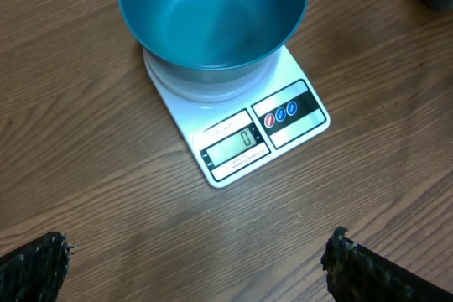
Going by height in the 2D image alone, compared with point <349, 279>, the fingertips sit higher.
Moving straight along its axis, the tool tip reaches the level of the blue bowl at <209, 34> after 24.9 cm.
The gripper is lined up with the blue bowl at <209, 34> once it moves 1.0 cm right and 5.6 cm up.
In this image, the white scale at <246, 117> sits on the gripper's right.
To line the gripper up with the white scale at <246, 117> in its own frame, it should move 5.0 cm right and 2.5 cm down.
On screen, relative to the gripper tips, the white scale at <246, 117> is higher.
